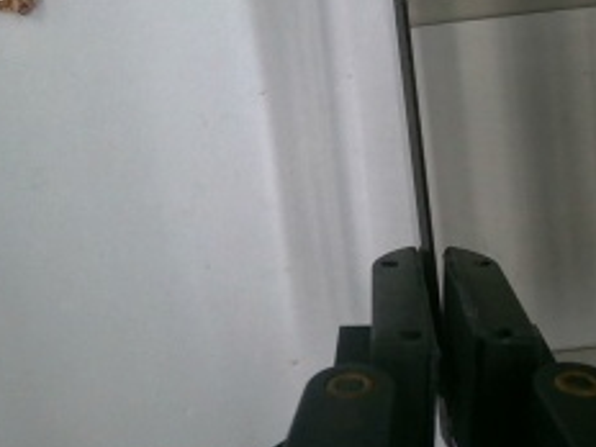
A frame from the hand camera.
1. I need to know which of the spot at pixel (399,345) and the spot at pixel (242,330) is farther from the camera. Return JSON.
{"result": "spot at pixel (242,330)"}
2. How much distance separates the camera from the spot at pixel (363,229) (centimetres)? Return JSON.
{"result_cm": 14.9}
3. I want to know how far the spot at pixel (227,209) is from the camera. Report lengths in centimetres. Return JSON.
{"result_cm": 15.2}
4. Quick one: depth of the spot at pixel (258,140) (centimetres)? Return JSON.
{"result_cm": 15.0}
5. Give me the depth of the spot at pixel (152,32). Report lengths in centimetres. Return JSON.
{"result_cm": 15.0}
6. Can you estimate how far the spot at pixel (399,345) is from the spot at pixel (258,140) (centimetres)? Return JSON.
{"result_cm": 8.9}
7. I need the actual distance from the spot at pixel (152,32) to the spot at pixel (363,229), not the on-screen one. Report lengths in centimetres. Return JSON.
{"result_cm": 7.3}
